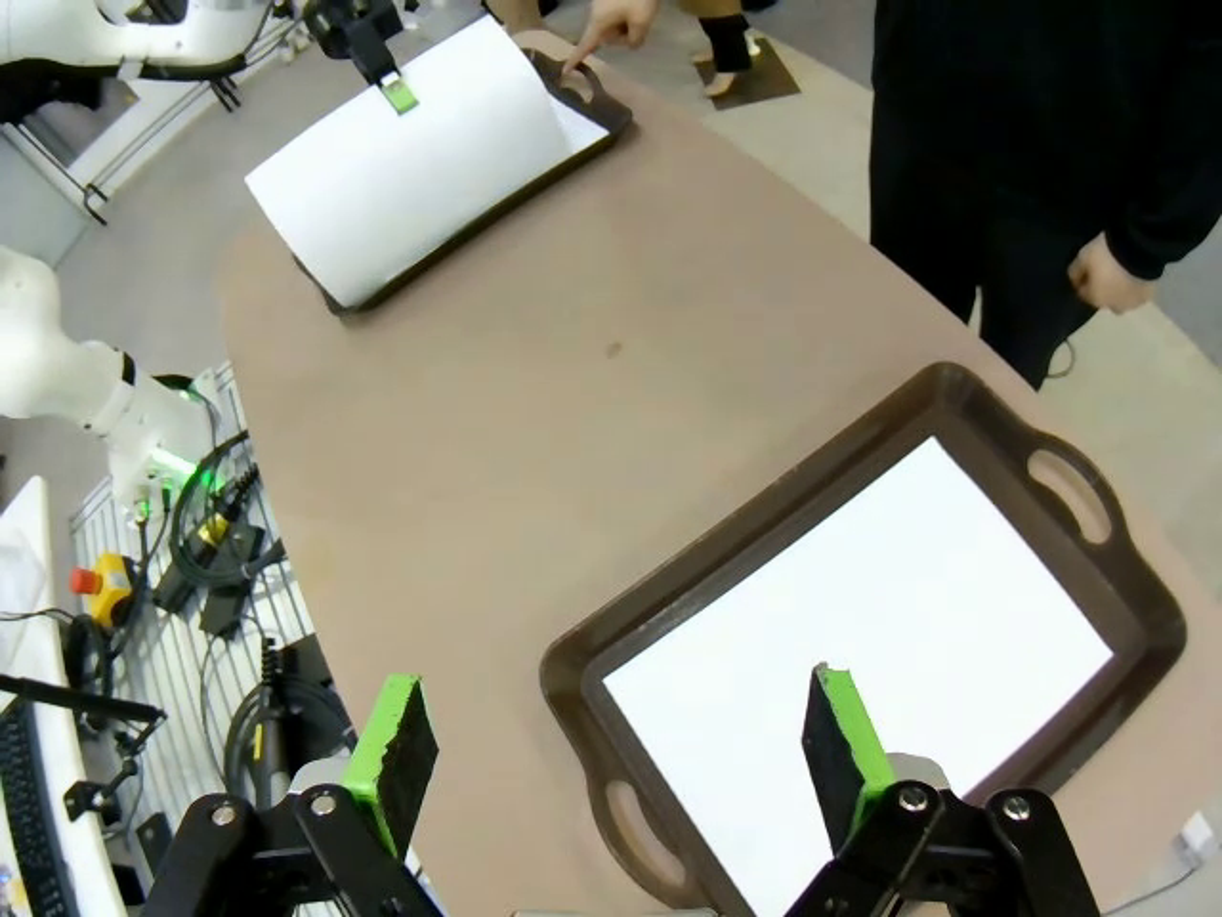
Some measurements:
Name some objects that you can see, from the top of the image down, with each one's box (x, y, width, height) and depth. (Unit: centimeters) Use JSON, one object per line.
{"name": "white paper sheet", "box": [246, 17, 359, 289], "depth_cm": 61.2}
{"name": "brown tray", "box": [540, 363, 646, 554], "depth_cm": 43.1}
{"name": "white paper sheet", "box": [605, 439, 506, 478], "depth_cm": 41.6}
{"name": "red emergency stop button", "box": [69, 567, 34, 29], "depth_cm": 74.1}

